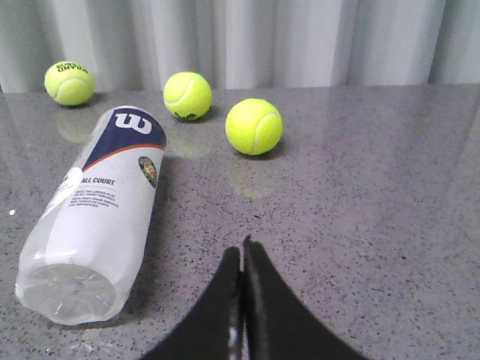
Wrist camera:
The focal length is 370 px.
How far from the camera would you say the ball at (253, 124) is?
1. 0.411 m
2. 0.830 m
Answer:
1
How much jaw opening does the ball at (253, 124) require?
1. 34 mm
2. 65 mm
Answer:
2
